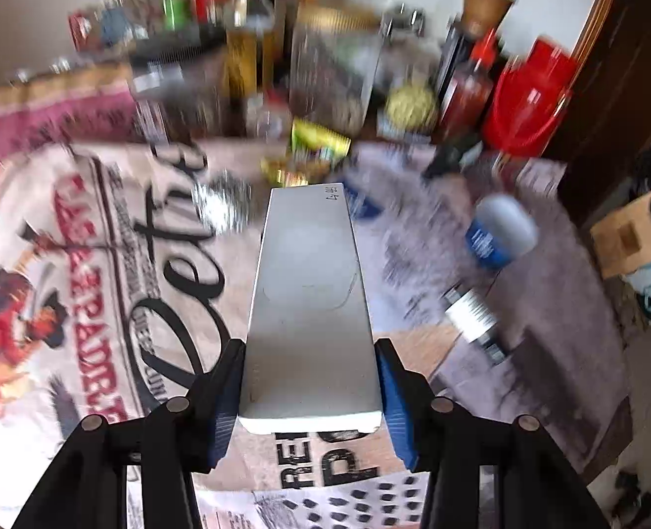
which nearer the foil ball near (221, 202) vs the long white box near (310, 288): The long white box
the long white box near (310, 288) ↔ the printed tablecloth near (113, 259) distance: 21.2 centimetres
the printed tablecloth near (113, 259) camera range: 22.4 centimetres
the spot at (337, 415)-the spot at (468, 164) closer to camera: The spot at (337, 415)
